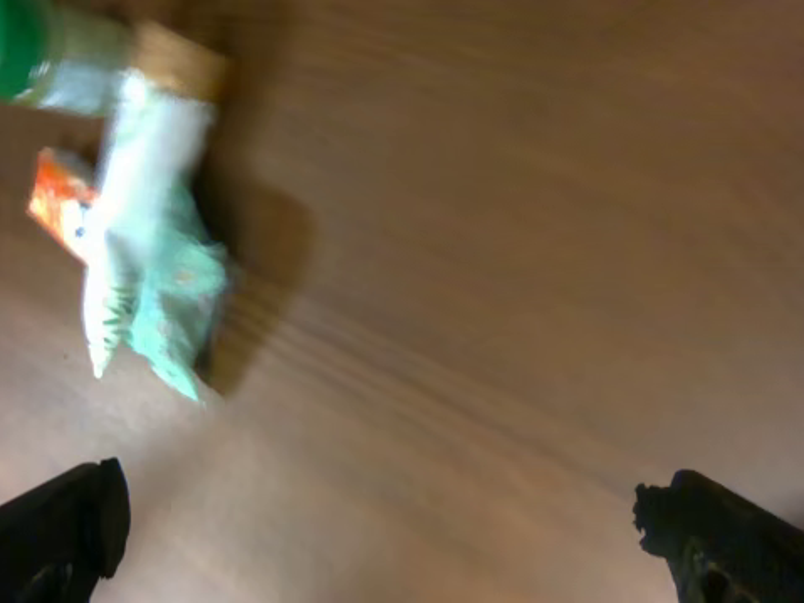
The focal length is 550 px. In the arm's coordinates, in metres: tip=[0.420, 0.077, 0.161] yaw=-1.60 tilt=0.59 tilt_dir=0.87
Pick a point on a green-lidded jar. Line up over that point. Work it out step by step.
Green-lidded jar: pixel (34, 54)
Going straight down, the gripper lands at: (559, 353)
Offset right in the picture ≈ -0.275 m
Offset up in the picture ≈ 0.155 m
Picture right, in the arm's axes = (cos(yaw), sin(yaw)) = (cos(-1.60), sin(-1.60)) = (-0.029, -1.000)
Picture up, in the arm's axes = (-sin(yaw), cos(yaw)) = (1.000, -0.029)
Move = offset right · picture right + offset up · picture up = -0.275 · (-0.029, -1.000) + 0.155 · (1.000, -0.029) = (0.163, 0.271) m
New position = tip + move = (0.420, 0.077) + (0.163, 0.271) = (0.583, 0.348) m
Length of the move = √(0.163² + 0.271²) = 0.316 m
Lined up already (within 0.02 m)? 0.316 ≥ 0.02, so no
